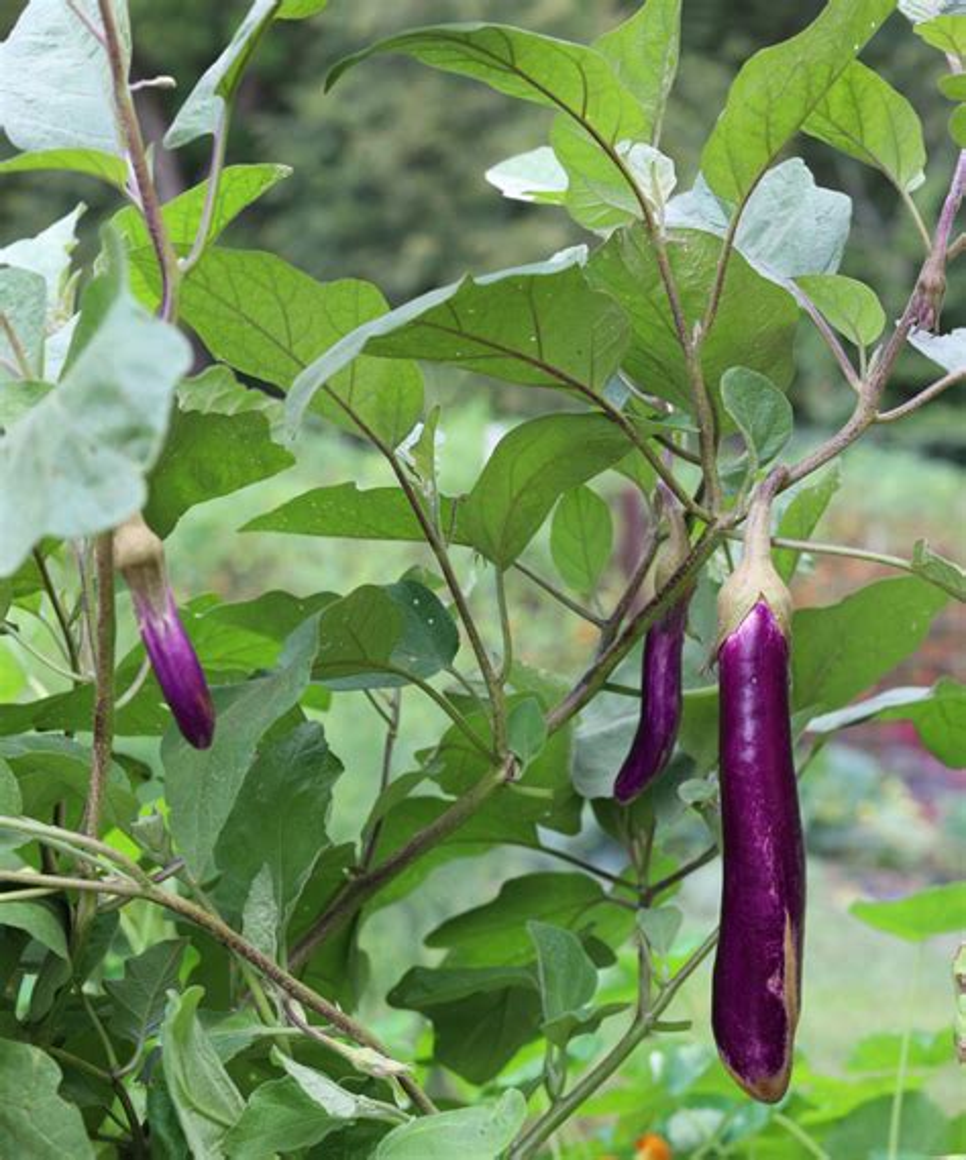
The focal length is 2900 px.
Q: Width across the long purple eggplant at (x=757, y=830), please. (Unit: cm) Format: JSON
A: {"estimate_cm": 3.2}
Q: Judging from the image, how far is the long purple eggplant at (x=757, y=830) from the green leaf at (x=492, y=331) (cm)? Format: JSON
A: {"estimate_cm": 23.9}
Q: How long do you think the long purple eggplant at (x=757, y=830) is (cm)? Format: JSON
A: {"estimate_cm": 24.2}
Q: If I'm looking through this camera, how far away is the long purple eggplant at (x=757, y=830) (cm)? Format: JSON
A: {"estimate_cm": 118.9}
